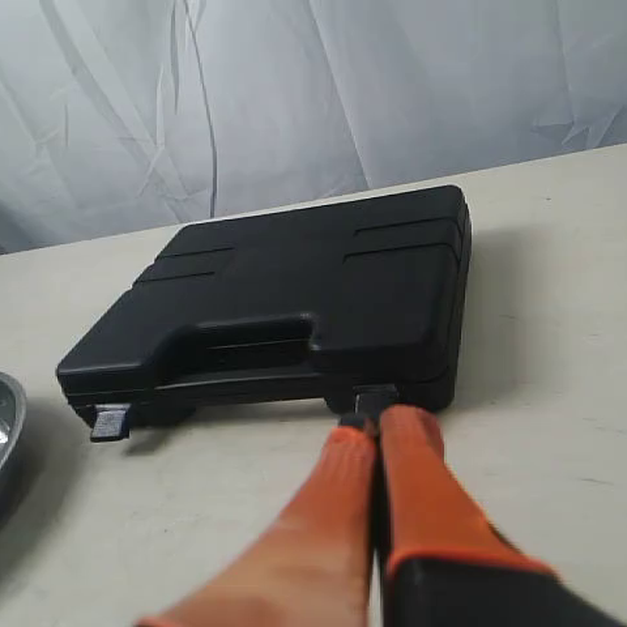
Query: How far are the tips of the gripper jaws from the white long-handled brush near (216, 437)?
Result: white long-handled brush not found
Query: From the jaws, how far left or right is the case near (306, 294)?
Result: left 4.8 cm
